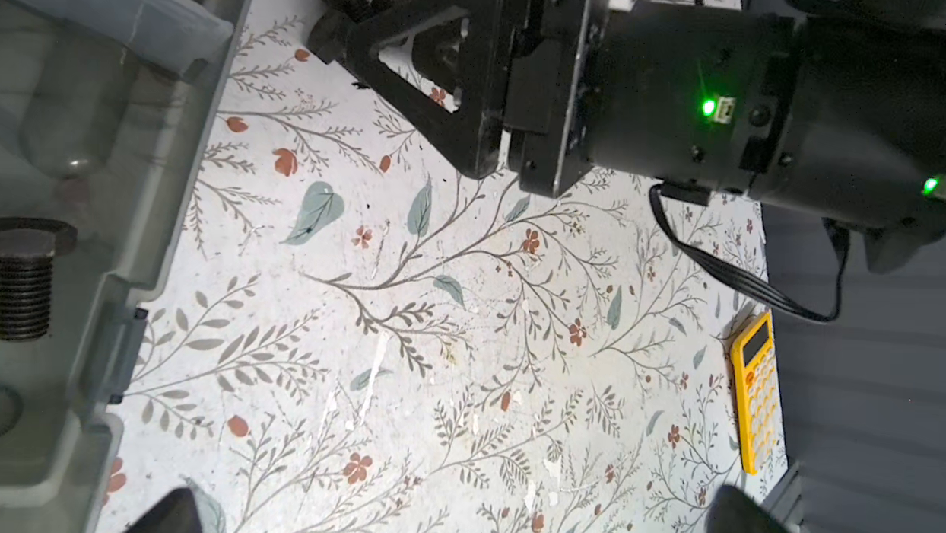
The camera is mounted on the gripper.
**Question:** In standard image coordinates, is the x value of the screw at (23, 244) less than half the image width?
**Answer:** yes

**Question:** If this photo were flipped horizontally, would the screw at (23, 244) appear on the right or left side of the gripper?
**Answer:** right

